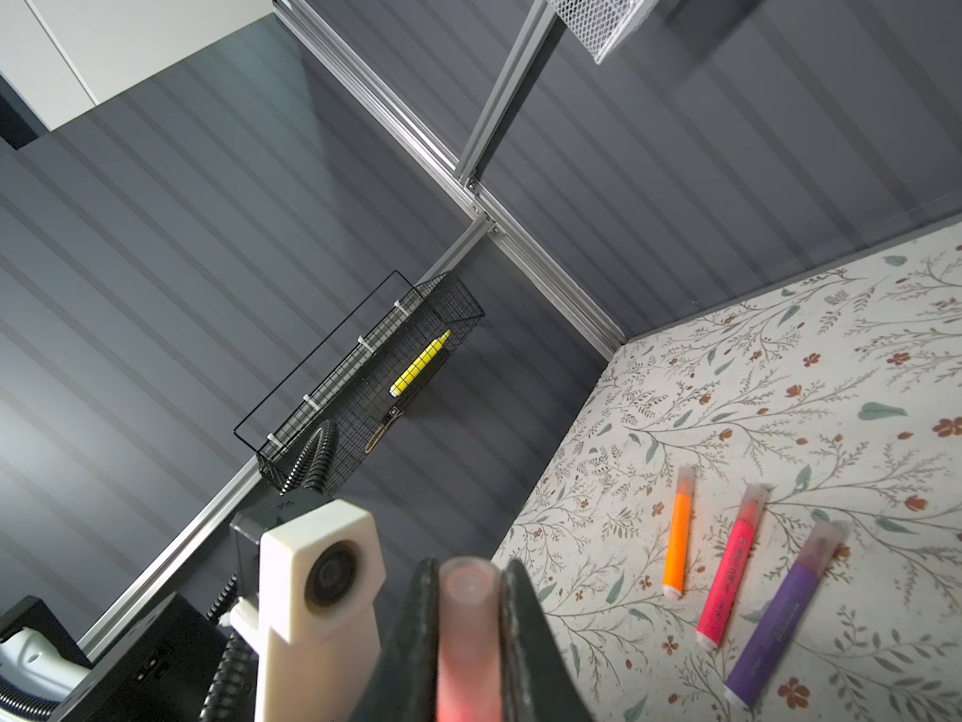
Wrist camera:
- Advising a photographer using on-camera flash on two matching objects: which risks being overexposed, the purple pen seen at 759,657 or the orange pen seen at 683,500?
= the purple pen
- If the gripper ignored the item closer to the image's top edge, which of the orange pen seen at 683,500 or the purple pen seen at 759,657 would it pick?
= the purple pen
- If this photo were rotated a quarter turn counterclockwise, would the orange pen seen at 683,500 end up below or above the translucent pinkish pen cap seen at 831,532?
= below
